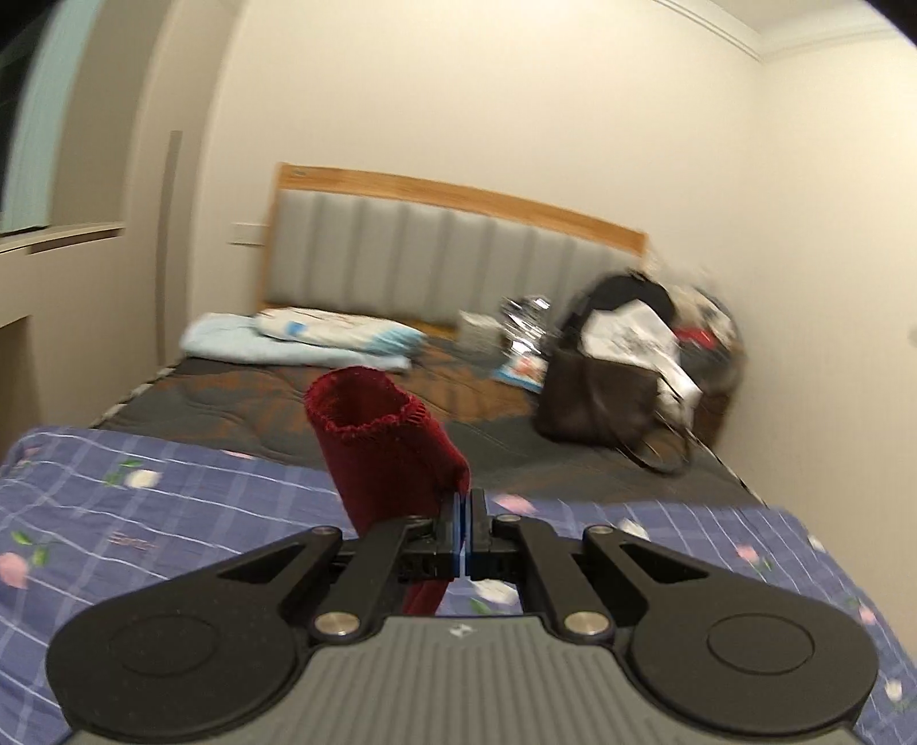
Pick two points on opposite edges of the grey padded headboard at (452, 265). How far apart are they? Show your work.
Actual size ≈ 42.5 cm
Edges: (445, 325), (459, 208)
Apparent size = sqrt((459 - 445)^2 + (325 - 208)^2) = 118 px
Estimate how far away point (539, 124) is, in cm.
144.6
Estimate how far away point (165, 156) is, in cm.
110.2
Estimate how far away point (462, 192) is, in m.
1.405
